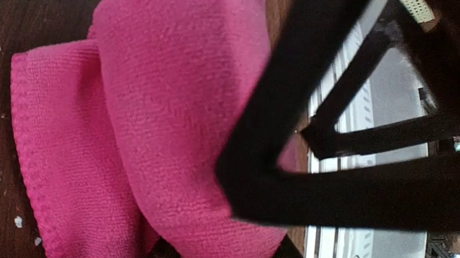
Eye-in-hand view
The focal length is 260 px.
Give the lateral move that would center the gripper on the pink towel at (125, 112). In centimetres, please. Probably 2.6 cm to the left.
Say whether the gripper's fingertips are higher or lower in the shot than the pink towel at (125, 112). The gripper's fingertips are lower in the shot.
